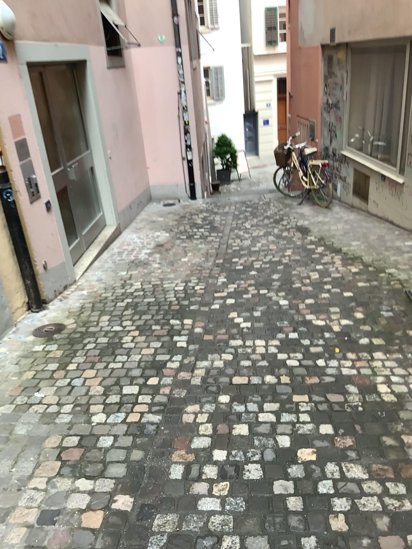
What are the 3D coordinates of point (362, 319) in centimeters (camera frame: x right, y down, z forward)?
(122, 40, 355)

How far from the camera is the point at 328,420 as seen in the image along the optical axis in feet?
7.93

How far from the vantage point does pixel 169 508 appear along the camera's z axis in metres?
1.92

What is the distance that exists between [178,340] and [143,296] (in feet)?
3.51

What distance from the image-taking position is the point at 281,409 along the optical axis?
2529 millimetres

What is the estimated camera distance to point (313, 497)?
192cm

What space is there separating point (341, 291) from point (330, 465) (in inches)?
87.7

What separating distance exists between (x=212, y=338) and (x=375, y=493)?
1.72 metres

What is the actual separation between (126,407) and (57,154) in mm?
3124

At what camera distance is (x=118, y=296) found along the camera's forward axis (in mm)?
4457

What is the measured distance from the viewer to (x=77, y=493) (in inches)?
79.4

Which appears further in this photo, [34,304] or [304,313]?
[34,304]

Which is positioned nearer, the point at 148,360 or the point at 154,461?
the point at 154,461

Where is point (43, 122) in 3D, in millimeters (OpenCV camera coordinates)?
(-1582, -1428, 4469)

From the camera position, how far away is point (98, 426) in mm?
2459

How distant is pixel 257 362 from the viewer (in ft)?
10.1

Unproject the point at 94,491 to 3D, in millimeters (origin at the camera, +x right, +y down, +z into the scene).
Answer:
(-489, 985, 2025)

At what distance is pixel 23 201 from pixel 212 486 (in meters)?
2.96

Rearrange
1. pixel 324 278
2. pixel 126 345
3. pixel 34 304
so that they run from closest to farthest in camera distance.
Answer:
1. pixel 126 345
2. pixel 34 304
3. pixel 324 278

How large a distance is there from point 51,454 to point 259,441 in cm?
103

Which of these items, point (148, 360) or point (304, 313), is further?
point (304, 313)

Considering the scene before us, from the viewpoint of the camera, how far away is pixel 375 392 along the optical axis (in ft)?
8.66

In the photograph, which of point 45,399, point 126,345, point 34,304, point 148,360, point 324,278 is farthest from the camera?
point 324,278
